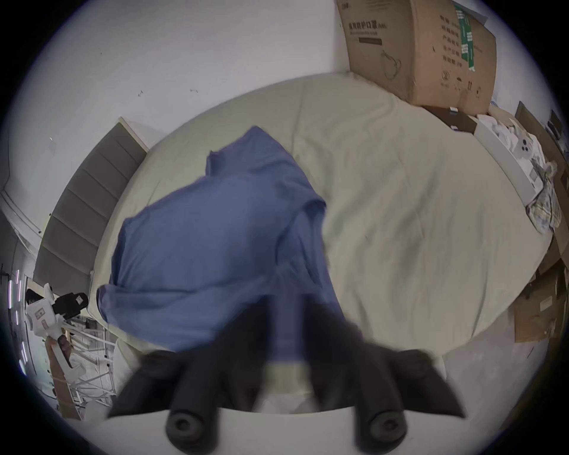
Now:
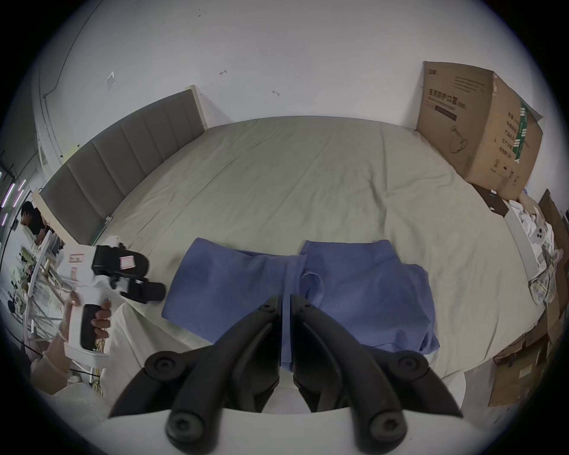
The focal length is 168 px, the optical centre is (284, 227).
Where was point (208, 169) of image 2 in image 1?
[145, 195]
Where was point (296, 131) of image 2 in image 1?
[216, 121]
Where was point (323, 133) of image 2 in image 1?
[240, 112]
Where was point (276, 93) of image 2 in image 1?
[194, 91]
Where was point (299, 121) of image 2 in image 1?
[222, 109]
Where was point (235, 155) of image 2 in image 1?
[164, 172]
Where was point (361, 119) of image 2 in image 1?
[286, 80]
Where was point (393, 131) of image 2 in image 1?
[320, 81]
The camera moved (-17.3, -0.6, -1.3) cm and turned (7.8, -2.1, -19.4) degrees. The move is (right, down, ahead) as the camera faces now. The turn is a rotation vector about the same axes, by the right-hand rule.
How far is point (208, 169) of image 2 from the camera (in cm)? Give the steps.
In image 1: (145, 195)
Lens distortion: too large to triangulate
Depth ≈ 54.0 cm
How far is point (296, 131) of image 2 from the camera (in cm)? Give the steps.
In image 1: (216, 121)
Lens distortion: too large to triangulate
Depth ≈ 69.4 cm
